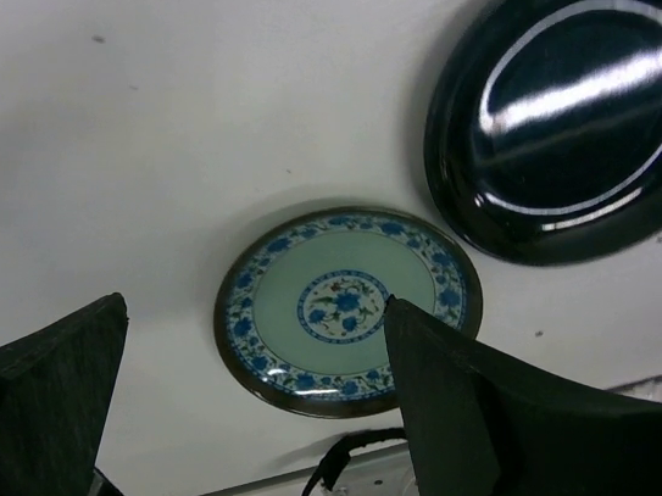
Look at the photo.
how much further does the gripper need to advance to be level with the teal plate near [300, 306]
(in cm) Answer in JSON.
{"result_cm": 7.2}
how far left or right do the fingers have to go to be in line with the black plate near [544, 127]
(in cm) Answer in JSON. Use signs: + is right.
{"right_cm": 13.5}
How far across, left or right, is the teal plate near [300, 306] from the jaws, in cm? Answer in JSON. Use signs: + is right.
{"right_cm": 2.1}
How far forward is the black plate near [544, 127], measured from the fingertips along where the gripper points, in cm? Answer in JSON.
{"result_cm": 10.6}
